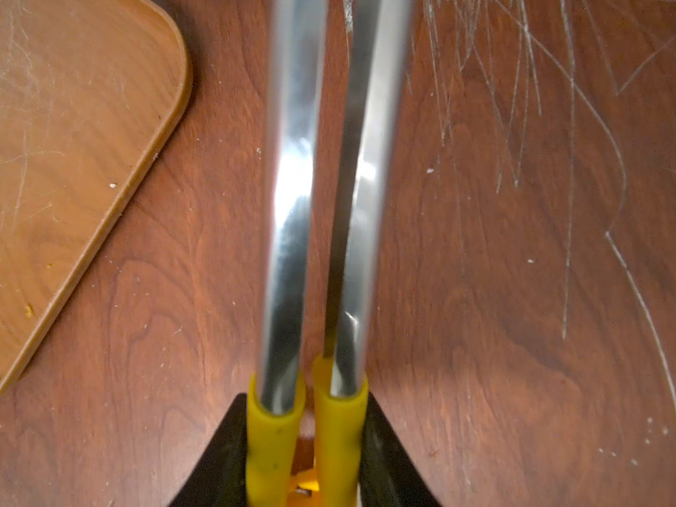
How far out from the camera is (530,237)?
129 mm

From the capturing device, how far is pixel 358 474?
2.70 inches

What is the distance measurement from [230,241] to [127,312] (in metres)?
0.063

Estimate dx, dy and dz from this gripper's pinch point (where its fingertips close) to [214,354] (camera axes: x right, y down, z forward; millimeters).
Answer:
(-50, -4, 36)

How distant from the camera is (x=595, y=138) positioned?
0.129 meters

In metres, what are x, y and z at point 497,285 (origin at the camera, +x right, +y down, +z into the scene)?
(0.066, 0.012, 0.129)

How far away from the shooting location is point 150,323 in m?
0.132

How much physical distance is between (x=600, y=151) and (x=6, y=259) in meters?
0.287

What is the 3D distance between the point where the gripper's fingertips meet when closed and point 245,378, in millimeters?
49

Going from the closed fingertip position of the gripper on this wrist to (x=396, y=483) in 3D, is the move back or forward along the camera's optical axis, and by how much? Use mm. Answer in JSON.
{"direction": "back", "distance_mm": 40}

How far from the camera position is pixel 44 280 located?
0.132 metres

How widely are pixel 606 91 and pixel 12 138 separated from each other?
28.7 cm

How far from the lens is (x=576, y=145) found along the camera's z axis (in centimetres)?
13.0

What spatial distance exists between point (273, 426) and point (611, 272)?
143 mm

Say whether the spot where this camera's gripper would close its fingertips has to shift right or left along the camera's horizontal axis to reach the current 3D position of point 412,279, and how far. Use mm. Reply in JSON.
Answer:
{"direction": "right", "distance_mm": 42}

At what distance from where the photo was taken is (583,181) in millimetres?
129

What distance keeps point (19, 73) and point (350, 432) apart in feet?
0.758

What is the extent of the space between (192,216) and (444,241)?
118 mm

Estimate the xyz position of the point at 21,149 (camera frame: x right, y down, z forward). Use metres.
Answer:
(-0.171, -0.052, 0.134)

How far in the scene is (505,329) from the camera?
0.129 m

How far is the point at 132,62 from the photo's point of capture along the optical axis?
0.134 meters

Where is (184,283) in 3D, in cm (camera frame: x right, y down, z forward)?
(-7.6, 1.4, 13.2)
